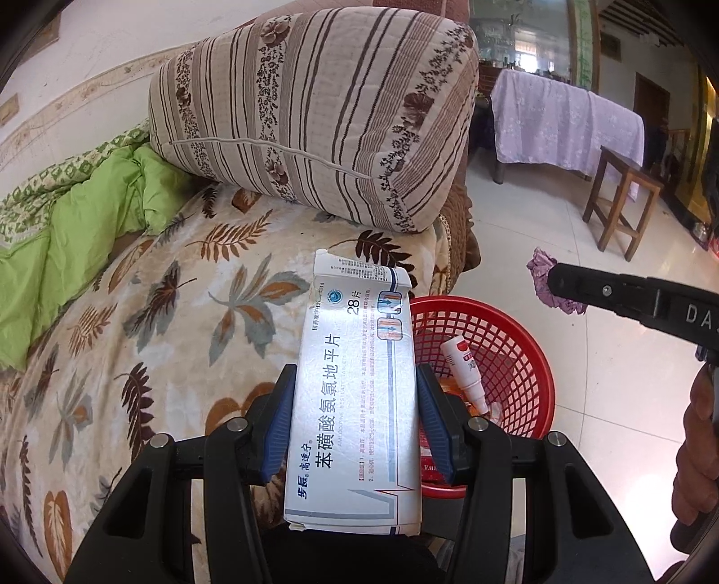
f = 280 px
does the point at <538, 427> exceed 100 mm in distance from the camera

Yes

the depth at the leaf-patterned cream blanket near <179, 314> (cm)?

Roughly 32.8 cm

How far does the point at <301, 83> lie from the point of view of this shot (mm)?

Roughly 287 mm

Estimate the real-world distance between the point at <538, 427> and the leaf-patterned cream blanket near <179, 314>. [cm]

Roughly 44.3 cm

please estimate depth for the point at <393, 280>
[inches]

Roughly 5.1 in

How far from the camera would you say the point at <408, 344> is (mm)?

Roughly 121 mm

